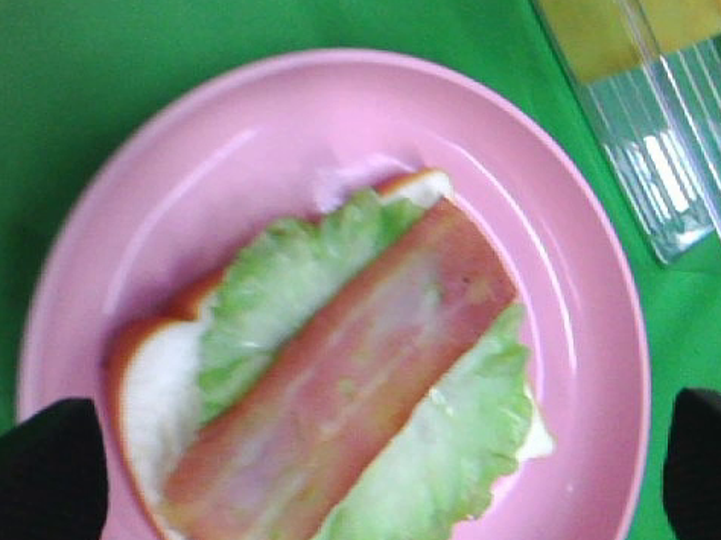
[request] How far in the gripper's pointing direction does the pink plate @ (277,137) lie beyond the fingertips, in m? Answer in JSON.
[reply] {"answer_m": 0.133}
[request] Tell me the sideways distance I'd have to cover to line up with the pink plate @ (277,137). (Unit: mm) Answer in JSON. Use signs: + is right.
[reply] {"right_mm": -32}
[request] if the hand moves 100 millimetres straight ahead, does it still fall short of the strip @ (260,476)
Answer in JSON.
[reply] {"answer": false}
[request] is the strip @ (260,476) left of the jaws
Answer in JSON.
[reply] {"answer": true}
